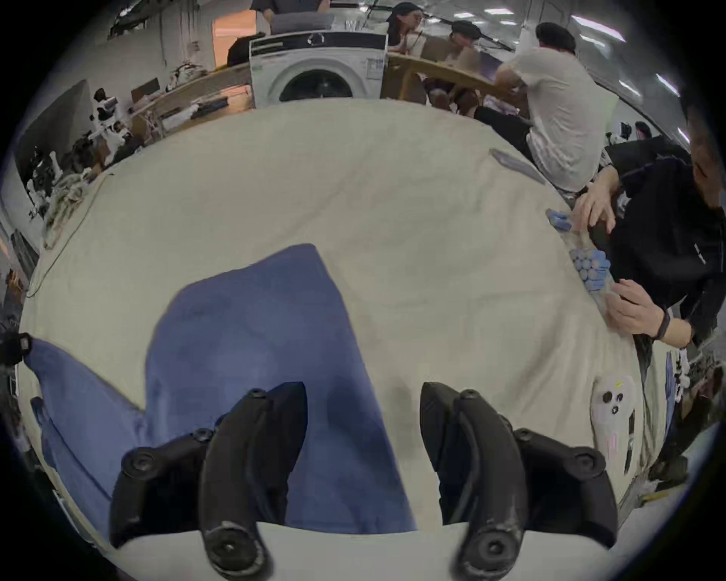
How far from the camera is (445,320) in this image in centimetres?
15.9

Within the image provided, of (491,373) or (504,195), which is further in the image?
(504,195)

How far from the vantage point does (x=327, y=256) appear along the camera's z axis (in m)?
0.178

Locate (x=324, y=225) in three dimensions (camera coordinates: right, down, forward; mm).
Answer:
(-36, -61, 194)

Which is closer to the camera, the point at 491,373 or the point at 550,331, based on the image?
the point at 491,373

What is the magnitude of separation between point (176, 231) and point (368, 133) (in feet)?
1.109

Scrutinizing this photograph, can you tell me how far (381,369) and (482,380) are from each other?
0.080 m

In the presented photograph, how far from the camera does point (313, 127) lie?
32.2 centimetres

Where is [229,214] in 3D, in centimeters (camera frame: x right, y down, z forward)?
(-14.6, -8.4, 19.6)

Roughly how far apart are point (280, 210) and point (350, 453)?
0.220m

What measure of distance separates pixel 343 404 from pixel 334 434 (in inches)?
0.81

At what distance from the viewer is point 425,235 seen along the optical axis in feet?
0.656

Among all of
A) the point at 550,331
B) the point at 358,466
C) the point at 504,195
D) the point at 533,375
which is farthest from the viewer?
the point at 504,195

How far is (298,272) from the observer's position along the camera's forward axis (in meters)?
0.153

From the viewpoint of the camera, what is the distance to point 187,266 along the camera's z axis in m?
0.162

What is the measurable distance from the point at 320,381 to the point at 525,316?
190 millimetres

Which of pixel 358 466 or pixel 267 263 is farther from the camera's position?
pixel 267 263

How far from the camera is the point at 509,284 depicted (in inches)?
7.22

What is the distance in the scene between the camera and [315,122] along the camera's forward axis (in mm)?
336

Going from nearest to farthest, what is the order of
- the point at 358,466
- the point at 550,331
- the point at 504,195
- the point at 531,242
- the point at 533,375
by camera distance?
1. the point at 358,466
2. the point at 533,375
3. the point at 550,331
4. the point at 531,242
5. the point at 504,195

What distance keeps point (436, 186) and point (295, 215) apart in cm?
18.0

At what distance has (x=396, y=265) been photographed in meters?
0.179

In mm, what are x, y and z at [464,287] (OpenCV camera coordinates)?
(90, -3, 175)
